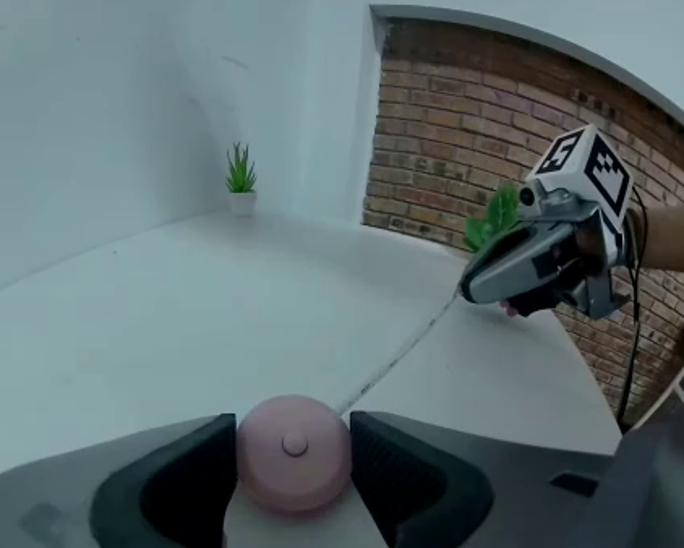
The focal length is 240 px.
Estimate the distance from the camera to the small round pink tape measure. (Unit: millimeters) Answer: Maybe 75 millimeters.
